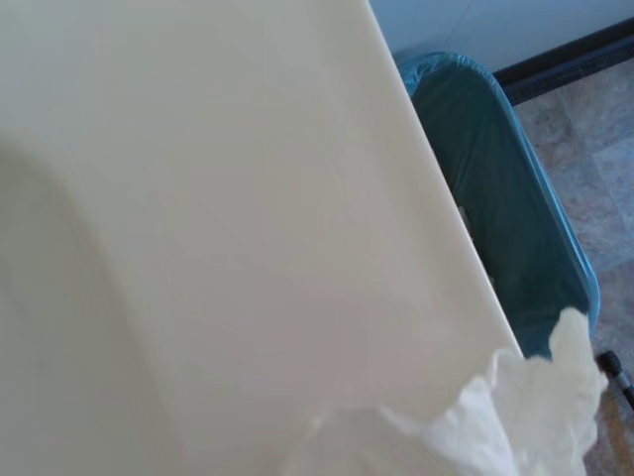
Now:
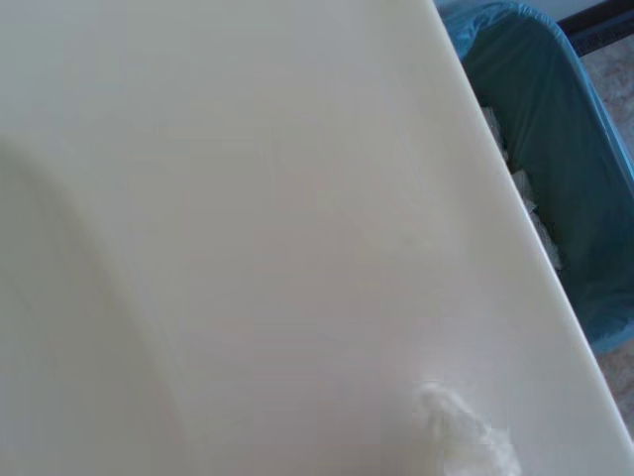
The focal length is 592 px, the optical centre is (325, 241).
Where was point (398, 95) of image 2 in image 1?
[353, 123]
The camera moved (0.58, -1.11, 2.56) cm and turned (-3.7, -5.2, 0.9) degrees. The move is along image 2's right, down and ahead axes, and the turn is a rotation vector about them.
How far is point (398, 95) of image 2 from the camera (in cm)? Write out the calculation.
In image 1: (353, 123)
Lens distortion: small
With the camera's turn undone = (353, 123) rotated by (3.7, 5.2, -0.9) degrees = (406, 81)
Disparity in y = 81 - 95 = -14 px
Pixels from centre = 81 - 241 = -160 px
Depth = (focal length * move down - pixels from centre * move ahead) / disparity = (592 * (-1.11) - (-160) * 2.56) / (-14) = (-657.12 - (-409.6)) / (-14) = -247.52 / (-14) = 17.7 cm
